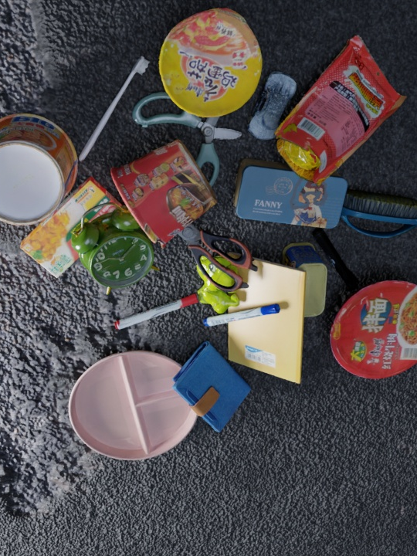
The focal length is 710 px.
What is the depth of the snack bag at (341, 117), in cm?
105.3
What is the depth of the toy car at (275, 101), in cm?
106.8
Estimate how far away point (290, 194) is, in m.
1.08
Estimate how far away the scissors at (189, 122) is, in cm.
107.8
